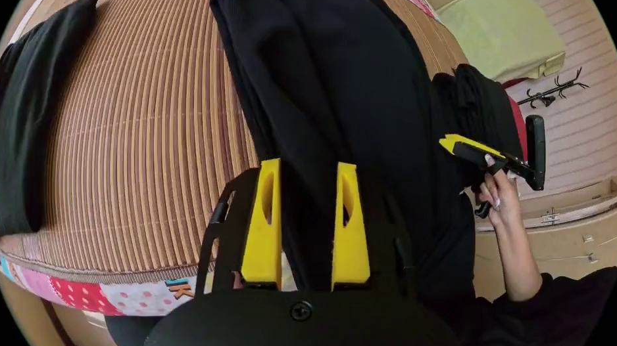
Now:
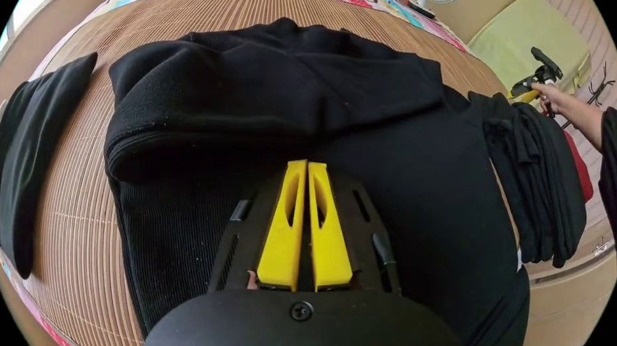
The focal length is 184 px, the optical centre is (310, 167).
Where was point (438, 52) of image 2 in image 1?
[406, 15]
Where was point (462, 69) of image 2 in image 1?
[425, 32]
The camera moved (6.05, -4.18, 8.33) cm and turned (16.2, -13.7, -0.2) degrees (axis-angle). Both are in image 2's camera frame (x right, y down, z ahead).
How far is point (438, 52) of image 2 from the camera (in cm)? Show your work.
Match in image 1: (406, 15)
Lens distortion: too large to triangulate
Estimated depth ≈ 45.6 cm
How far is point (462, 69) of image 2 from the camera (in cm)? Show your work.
Match in image 1: (425, 32)
Lens distortion: too large to triangulate
Estimated depth ≈ 46.3 cm
